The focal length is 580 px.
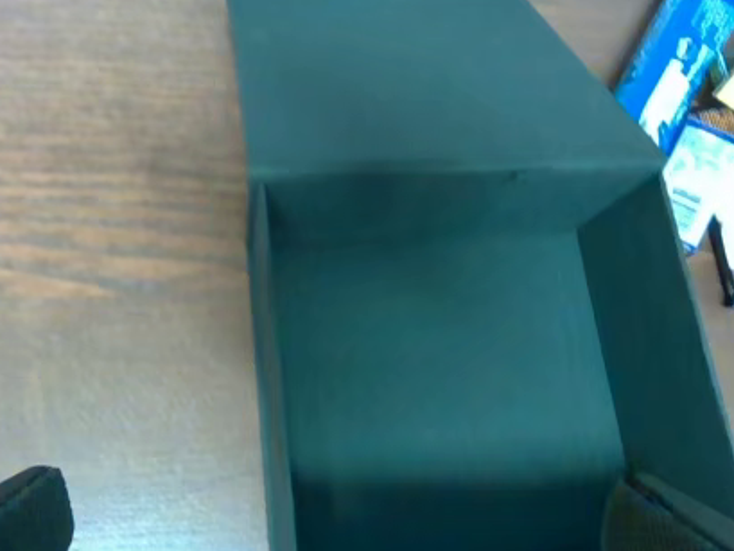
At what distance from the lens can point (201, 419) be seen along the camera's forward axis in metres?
0.285

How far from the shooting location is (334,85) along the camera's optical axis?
296 mm

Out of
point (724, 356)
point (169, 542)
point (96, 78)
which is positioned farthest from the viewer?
point (724, 356)

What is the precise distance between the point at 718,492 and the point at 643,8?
33.5 cm

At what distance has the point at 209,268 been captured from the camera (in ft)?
1.013

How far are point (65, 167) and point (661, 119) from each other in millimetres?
339

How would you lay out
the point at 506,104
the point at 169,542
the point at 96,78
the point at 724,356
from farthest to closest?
the point at 724,356
the point at 96,78
the point at 506,104
the point at 169,542

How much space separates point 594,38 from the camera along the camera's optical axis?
413mm

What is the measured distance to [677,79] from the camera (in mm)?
358

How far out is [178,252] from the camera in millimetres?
307

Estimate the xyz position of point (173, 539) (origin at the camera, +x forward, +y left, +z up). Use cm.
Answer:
(26.6, 9.2, -12.5)

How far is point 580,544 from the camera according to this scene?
30.7 centimetres

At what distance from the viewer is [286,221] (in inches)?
11.32

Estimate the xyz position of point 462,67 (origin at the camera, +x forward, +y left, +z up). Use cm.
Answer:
(32.6, -5.2, 11.4)

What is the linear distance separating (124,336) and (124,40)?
0.178 m

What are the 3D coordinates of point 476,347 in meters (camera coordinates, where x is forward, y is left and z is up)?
(0.327, -0.060, -0.040)

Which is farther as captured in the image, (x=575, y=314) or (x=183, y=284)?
(x=575, y=314)

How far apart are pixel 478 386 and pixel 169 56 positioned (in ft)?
0.856

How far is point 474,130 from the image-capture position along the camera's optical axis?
28.4 centimetres

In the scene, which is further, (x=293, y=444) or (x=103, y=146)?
(x=103, y=146)

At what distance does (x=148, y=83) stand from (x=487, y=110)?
0.192 meters

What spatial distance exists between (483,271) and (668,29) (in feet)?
0.646
